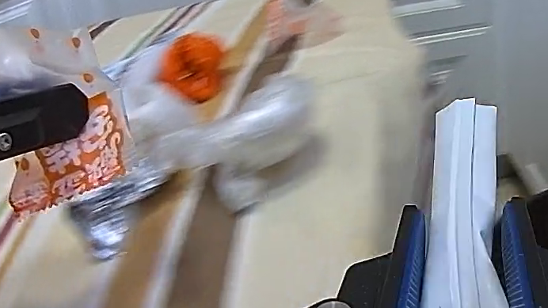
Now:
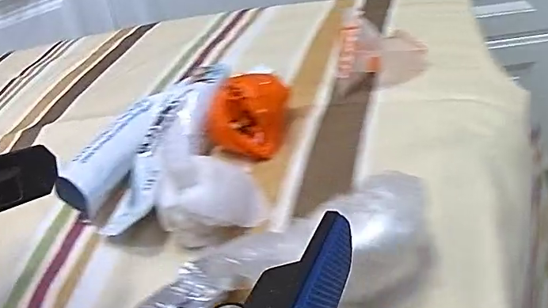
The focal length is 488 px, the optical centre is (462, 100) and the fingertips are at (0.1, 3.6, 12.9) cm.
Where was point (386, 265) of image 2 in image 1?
[281, 137]
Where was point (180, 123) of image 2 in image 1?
[137, 70]
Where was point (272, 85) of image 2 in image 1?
[212, 42]
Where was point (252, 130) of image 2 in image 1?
[194, 78]
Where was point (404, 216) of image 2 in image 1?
[293, 99]
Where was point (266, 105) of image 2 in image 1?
[206, 55]
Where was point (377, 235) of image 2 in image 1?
[270, 112]
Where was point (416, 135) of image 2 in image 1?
[326, 76]
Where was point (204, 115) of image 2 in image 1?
[156, 64]
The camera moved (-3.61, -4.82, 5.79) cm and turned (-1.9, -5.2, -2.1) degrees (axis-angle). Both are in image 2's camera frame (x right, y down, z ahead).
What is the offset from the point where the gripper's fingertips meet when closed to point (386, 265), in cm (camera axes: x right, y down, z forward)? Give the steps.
In image 1: (281, 137)
Lens distortion: small
Without the rotation = (281, 137) rotated by (1.9, 5.2, 2.1) degrees = (329, 114)
Parallax in y = 114 - 265 = -151 px
Pixels from centre = 114 - 100 = 14 px
Depth = (focal length * move down - pixels from centre * move ahead) / parallax = (488 * (-4.82) - 14 * 5.79) / (-151) = (-2352.16 - 81.06) / (-151) = -2433.22 / (-151) = 16.1 cm
Right of the camera: about -2.6 cm
Down from the camera: about 5.7 cm
Offset = (right, down, depth) - fingertips = (-2.6, 5.7, 16.1) - (0.1, 3.6, 12.9) = (-2.7, 2.1, 3.2) cm
Is that point where the fingertips would close? no
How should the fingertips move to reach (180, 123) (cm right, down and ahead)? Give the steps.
In image 1: (137, 70)
Lens distortion: too large to triangulate
Estimated depth: about 23.7 cm
Right of the camera: about -15.6 cm
Down from the camera: about 1.3 cm
Offset = (right, down, depth) - fingertips = (-15.6, 1.3, 23.7) - (0.1, 3.6, 12.9) = (-15.7, -2.3, 10.8) cm
Is that point where the fingertips would close? no
